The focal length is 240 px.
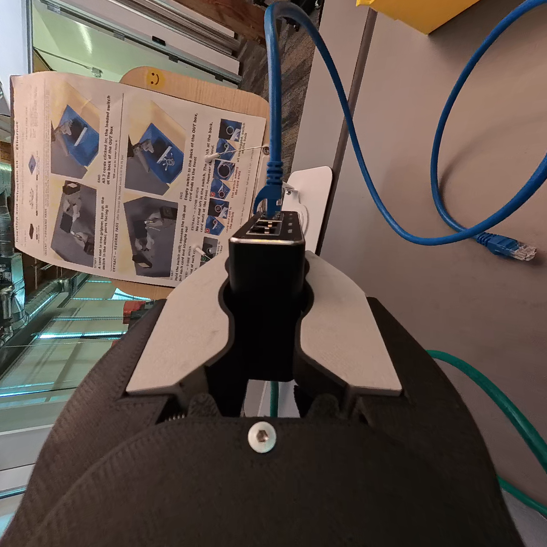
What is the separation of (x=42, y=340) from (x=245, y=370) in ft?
19.909

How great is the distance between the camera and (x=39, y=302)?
420.0 cm

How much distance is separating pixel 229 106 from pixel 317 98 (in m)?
0.241

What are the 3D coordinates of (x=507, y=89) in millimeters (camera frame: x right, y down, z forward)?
(214, -169, 221)

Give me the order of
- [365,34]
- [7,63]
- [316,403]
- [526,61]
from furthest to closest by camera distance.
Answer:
1. [7,63]
2. [365,34]
3. [526,61]
4. [316,403]

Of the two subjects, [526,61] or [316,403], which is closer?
[316,403]

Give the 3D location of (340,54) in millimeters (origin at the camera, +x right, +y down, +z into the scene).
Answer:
(121, -399, 433)

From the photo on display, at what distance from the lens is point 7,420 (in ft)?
8.054

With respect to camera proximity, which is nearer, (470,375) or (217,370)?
(217,370)

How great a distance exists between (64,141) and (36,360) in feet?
17.038

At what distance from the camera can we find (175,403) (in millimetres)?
63

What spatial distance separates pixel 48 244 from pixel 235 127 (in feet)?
1.162

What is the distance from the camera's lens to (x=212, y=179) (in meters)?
0.366

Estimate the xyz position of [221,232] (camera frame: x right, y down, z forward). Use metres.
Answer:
(-0.083, -0.067, 0.384)

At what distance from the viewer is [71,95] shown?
330 millimetres

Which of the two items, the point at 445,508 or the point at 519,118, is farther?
the point at 519,118

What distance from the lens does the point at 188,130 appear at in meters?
0.347

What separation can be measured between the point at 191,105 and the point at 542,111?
384 mm

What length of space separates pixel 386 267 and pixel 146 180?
367 mm

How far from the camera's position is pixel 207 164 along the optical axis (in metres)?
0.361

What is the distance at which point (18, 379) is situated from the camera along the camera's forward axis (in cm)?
343.0

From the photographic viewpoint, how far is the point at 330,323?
0.270 feet

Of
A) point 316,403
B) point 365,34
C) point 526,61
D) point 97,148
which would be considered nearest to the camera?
point 316,403
